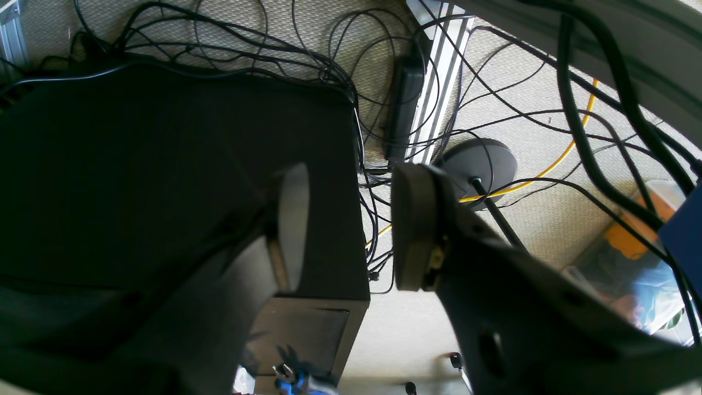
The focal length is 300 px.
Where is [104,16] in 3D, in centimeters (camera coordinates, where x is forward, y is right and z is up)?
(51.3, -44.2, 32.3)

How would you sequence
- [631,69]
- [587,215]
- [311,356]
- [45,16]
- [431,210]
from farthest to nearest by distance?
[587,215] → [45,16] → [311,356] → [631,69] → [431,210]

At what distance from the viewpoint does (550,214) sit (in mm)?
927

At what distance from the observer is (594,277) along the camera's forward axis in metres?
1.015

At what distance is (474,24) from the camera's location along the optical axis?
0.532 metres

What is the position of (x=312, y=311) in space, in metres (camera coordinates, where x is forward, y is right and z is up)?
(0.243, -0.036, -0.090)

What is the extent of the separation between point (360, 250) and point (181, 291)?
8.46 inches

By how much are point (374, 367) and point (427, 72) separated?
1.395 m

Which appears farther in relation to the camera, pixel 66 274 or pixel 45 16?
pixel 45 16

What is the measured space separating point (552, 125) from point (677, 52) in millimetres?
610

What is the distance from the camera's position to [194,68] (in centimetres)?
54.6

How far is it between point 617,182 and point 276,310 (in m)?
1.035

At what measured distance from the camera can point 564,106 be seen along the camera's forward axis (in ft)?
0.695

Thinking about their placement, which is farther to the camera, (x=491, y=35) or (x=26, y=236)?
(x=491, y=35)

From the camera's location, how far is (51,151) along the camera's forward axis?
1.027 feet

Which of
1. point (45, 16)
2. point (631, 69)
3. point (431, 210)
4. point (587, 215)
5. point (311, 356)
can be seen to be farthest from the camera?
point (587, 215)

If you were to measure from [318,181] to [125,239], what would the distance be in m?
0.185

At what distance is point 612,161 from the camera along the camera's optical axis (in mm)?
811

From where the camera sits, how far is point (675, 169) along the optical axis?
182 mm

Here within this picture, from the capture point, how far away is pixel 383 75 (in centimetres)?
59.3

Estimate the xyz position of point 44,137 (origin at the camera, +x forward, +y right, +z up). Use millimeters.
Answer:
(327, -350, 71)

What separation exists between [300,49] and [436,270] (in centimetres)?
57.0

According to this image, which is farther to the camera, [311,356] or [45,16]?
[45,16]
